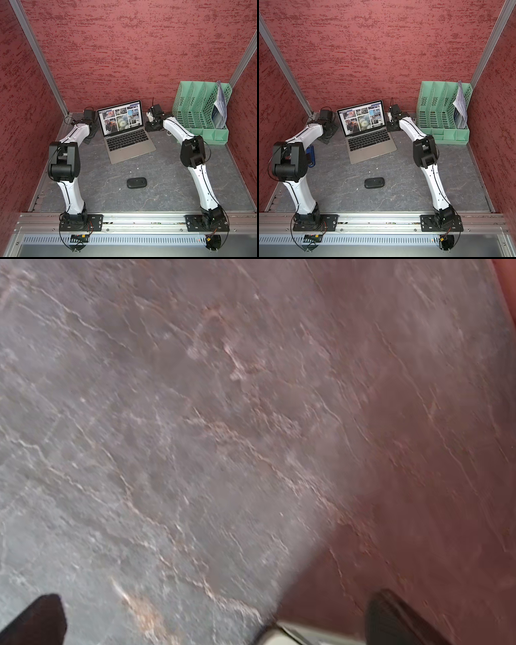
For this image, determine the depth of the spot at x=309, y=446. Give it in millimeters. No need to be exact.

About 202 mm.

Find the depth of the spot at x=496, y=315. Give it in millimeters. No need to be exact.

Around 257 mm.

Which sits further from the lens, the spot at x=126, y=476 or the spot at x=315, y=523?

Farther: the spot at x=315, y=523

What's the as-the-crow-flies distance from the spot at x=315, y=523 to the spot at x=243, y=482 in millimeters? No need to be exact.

Close to 51 mm.

